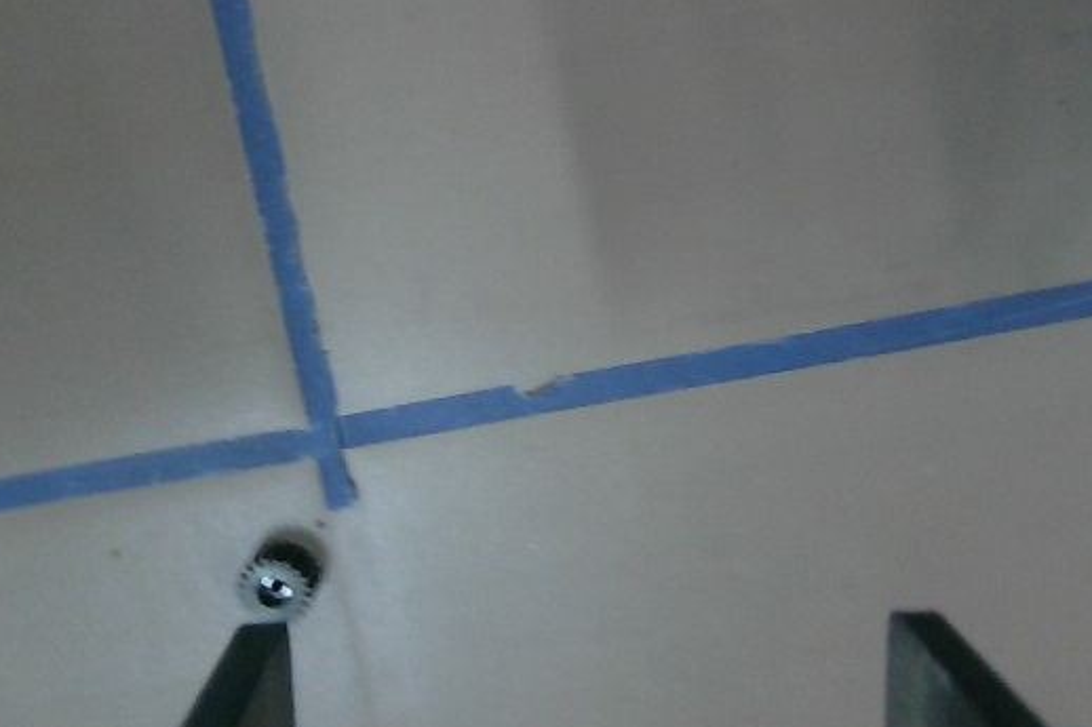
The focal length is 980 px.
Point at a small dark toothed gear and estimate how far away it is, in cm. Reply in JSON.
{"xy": [279, 582], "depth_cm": 28.9}
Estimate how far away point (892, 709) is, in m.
0.14
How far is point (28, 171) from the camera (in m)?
0.27
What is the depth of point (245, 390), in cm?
27.9
